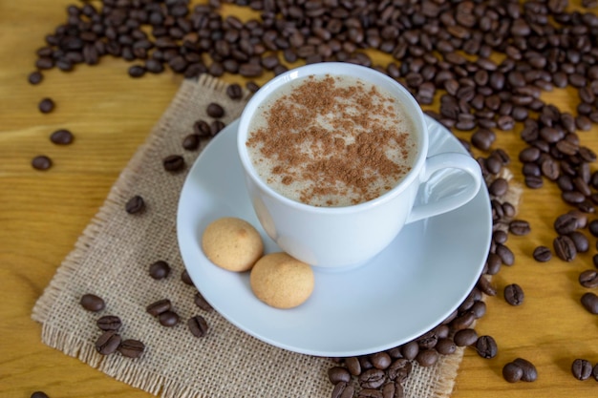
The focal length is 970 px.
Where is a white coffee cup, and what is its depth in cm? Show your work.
Location: (352, 220)
Opposite edges: (250, 198), (480, 173)
Size in pixels = √((480 - 250)² + (198 - 173)²) = 231 px
Real size ≈ 10.2 cm
Distance = focal length × real size / size in pixels = 970 × 10.2 / 231 = 42.8 cm
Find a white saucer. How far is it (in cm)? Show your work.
Location: (343, 294)
Opposite edges: (180, 245), (475, 282)
Size in pixels = √((475 - 180)² + (282 - 245)²) = 297 px
Real size ≈ 13.9 cm
Distance = focal length × real size / size in pixels = 970 × 13.9 / 297 = 45.4 cm
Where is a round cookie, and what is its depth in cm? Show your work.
Location: (282, 281)
Opposite edges: (251, 273), (312, 287)
Size in pixels = √((312 - 251)² + (287 - 273)²) = 63 px
Real size ≈ 2.9 cm
Distance = focal length × real size / size in pixels = 970 × 2.9 / 63 = 44.7 cm
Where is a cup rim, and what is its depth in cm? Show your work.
Location: (334, 72)
Opposite edges: (239, 123), (426, 138)
Size in pixels = √((426 - 239)² + (138 - 123)²) = 188 px
Real size ≈ 8.6 cm
Distance = focal length × real size / size in pixels = 970 × 8.6 / 188 = 44.4 cm
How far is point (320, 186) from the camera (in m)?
0.418
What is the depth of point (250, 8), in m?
0.620
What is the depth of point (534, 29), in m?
0.584
